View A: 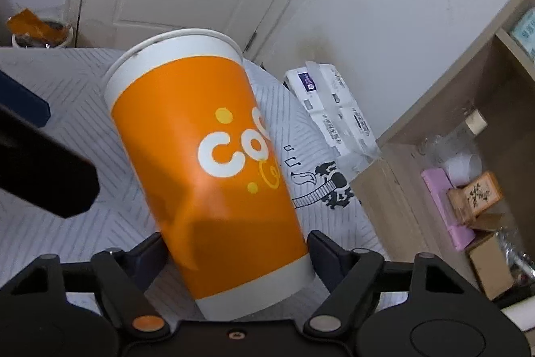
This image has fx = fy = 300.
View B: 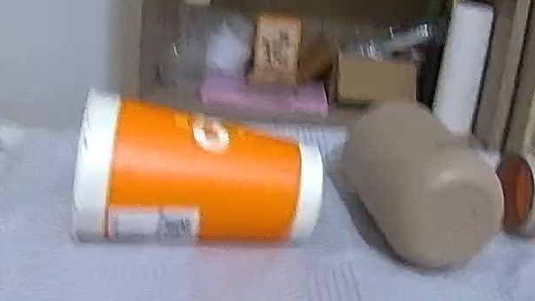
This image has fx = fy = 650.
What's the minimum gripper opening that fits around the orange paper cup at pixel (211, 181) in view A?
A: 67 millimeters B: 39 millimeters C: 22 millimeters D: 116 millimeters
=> A: 67 millimeters
